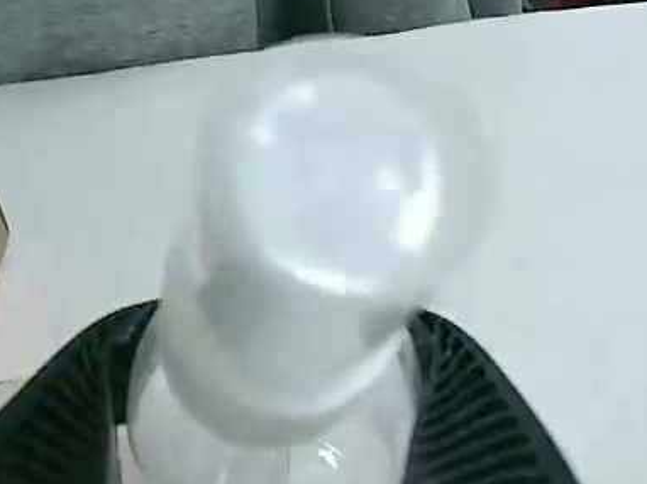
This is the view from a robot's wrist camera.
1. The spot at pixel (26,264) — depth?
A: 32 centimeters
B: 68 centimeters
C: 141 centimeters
A
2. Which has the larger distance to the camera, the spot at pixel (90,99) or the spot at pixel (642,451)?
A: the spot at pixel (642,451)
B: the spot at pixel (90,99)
B
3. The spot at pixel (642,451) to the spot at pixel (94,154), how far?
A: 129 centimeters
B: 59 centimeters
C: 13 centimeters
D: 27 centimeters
D
